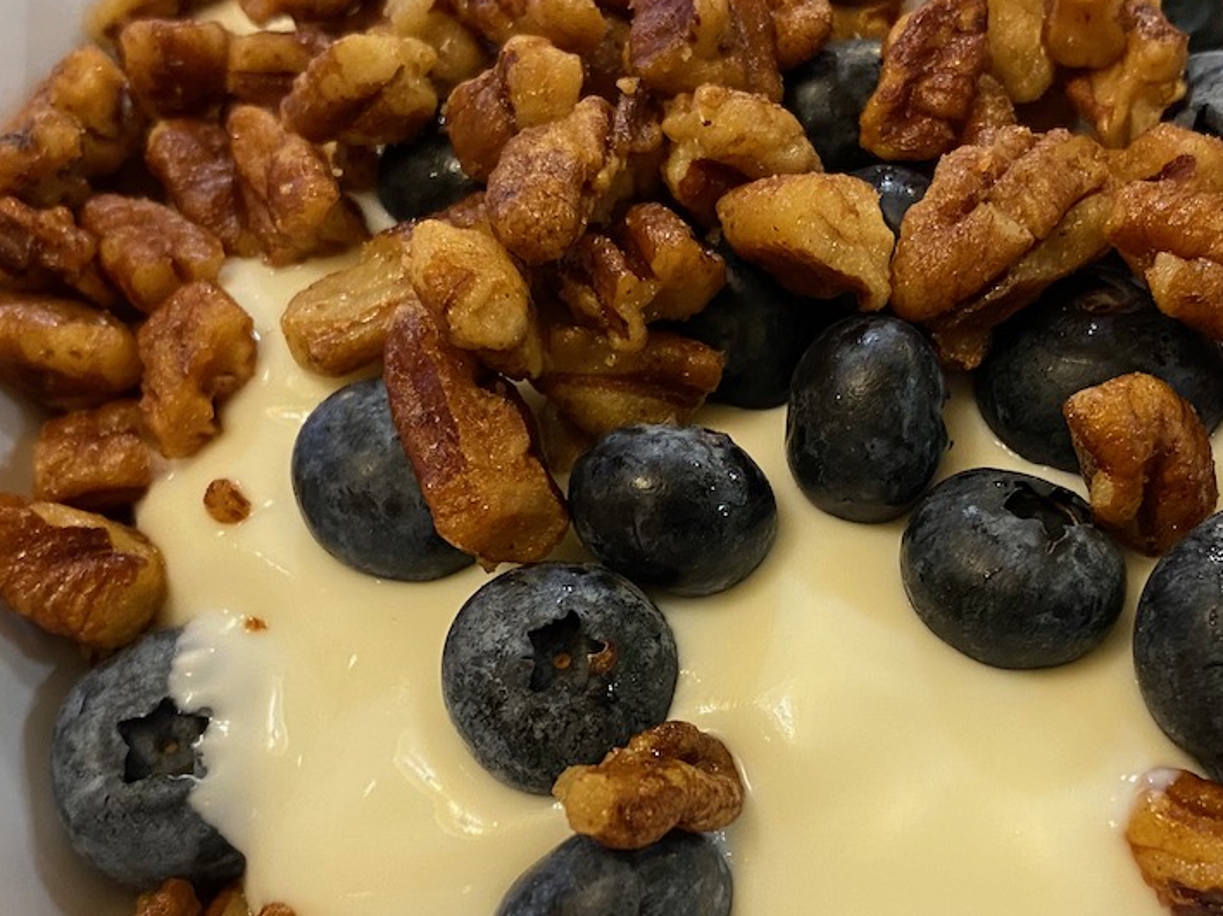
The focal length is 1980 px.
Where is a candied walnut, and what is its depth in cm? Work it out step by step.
Pixel: (470, 445)
Endpoints: (394, 313), (532, 561)
Size in the image = sqrt((532 - 394)**2 + (561 - 313)**2) = 284 px
Actual size ~ 1.9 cm
Distance = focal length * actual size / size in the image = 1980 * 1.9 / 284 = 13.2 cm
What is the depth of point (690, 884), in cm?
12.4
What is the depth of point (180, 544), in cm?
14.4
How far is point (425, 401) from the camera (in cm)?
13.4
